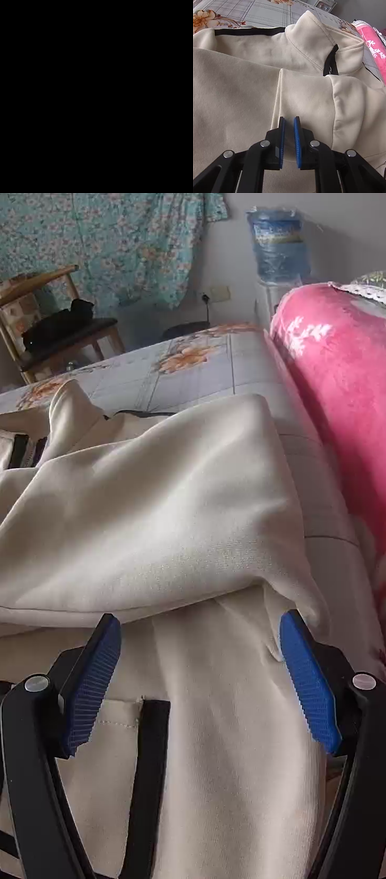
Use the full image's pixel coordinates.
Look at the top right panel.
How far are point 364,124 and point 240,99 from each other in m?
0.180

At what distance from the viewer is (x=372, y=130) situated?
6.51 inches

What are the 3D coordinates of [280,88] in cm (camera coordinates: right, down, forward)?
(-1.0, -0.9, 13.7)

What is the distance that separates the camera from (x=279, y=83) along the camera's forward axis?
140 millimetres

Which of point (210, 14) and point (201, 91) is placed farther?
point (210, 14)

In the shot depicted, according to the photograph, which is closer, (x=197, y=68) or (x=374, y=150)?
(x=197, y=68)

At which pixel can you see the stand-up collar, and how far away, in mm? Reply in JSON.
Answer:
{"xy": [314, 40], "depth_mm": 171}

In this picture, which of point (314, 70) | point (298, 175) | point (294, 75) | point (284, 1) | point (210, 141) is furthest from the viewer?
point (284, 1)

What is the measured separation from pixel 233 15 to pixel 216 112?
197 mm

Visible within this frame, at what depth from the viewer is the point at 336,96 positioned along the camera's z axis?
143 mm

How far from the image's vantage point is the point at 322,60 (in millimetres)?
185

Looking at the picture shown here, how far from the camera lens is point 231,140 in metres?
0.100

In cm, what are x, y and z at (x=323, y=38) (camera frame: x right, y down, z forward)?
(5.7, -9.5, 17.1)

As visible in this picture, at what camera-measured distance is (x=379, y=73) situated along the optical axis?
1.025 feet

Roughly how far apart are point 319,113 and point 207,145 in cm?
12.8

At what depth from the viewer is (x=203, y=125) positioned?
9.2 cm

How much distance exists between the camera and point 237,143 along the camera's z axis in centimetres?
10.2

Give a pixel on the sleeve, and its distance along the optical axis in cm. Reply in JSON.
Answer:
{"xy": [306, 97], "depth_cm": 13.8}

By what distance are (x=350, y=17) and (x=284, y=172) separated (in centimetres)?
212.3
